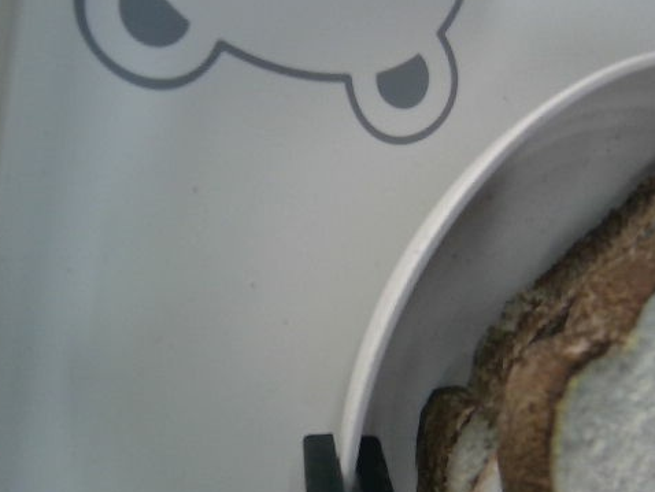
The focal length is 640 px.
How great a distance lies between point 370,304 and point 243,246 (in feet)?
0.142

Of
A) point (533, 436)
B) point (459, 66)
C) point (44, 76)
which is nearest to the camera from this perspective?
point (44, 76)

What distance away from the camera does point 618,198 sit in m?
0.188

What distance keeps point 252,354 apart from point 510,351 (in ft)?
0.231

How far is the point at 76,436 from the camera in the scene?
0.155 metres

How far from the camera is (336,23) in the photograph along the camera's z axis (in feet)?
0.563

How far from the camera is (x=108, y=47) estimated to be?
14.9 centimetres

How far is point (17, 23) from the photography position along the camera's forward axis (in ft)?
0.451

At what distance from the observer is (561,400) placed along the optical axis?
0.550ft

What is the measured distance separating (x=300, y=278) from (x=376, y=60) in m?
0.064

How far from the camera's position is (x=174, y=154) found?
0.158 m

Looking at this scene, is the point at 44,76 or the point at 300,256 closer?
the point at 44,76

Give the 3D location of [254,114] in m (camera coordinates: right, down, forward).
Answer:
(-0.019, -0.034, 0.166)

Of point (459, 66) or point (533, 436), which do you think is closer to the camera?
point (533, 436)

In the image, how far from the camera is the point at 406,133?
186 millimetres

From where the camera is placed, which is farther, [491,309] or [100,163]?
[491,309]

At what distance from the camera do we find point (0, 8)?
13.5cm

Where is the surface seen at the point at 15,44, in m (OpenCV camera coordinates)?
(-0.070, -0.045, 0.139)

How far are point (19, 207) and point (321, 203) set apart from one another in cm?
7.7

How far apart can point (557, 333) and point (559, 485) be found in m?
0.039

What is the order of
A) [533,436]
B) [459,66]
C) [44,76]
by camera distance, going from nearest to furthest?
[44,76] → [533,436] → [459,66]

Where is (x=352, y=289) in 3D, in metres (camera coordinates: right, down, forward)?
(0.007, 0.013, 0.184)

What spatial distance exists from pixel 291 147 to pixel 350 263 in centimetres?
3.8
